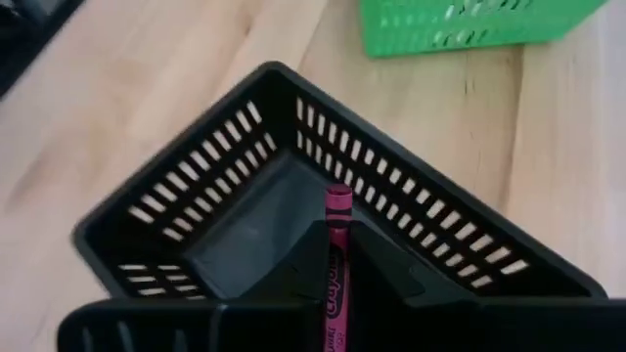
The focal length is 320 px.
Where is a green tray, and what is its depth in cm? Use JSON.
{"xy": [409, 25], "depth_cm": 19.3}
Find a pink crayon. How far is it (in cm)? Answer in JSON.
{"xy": [337, 192], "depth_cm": 10.6}
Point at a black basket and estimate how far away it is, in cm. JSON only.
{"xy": [192, 231], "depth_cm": 16.6}
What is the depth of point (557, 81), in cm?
19.5
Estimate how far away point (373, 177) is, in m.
0.149
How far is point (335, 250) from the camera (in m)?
0.101
